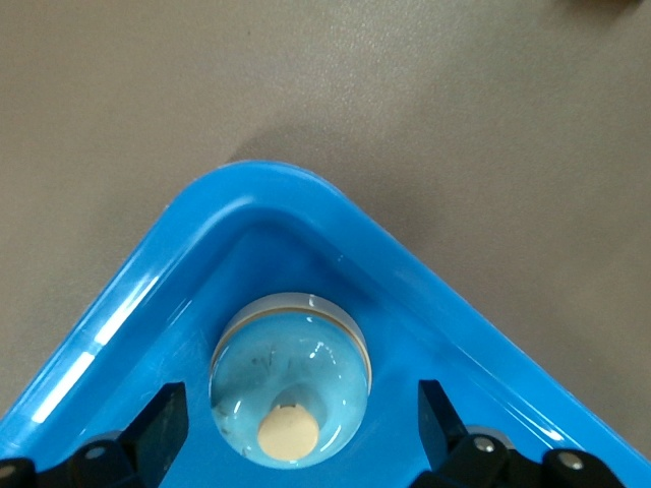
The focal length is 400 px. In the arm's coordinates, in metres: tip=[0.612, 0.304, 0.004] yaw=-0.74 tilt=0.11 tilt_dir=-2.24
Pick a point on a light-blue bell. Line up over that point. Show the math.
Light-blue bell: pixel (290, 390)
Spot straight below the gripper: (301, 388)
Offset right in the picture ~ -0.002 m
Offset up in the picture ~ 0.020 m
Picture right, in the arm's axes = (cos(yaw), sin(yaw)) = (cos(-0.74), sin(-0.74)) = (0.738, -0.674)
Picture up, in the arm's axes = (-sin(yaw), cos(yaw)) = (0.674, 0.738)
Move = offset right * picture right + offset up * picture up = -0.002 * (0.738, -0.674) + 0.020 * (0.674, 0.738) = (0.012, 0.016) m
New position = tip + move = (0.612, 0.304) + (0.012, 0.016) = (0.624, 0.320) m
Length of the move = sqrt(0.012**2 + 0.016**2) = 0.02000 m
Lined up to begin with (within 0.02 m)? 0.02000 >= 0.02, so no
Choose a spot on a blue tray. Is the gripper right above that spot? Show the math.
Blue tray: pixel (306, 208)
Spot straight below the gripper: (301, 388)
Offset right in the picture ~ 0.005 m
Offset up in the picture ~ 0.079 m
Picture right, in the arm's axes = (cos(yaw), sin(yaw)) = (cos(-0.74), sin(-0.74)) = (0.738, -0.674)
Picture up, in the arm's axes = (-sin(yaw), cos(yaw)) = (0.674, 0.738)
Move = offset right * picture right + offset up * picture up = 0.005 * (0.738, -0.674) + 0.079 * (0.674, 0.738) = (0.057, 0.055) m
New position = tip + move = (0.612, 0.304) + (0.057, 0.055) = (0.669, 0.359) m
Length of the move = sqrt(0.057**2 + 0.055**2) = 0.079 m
Lined up (within 0.02 m)? 0.079 >= 0.02, so no
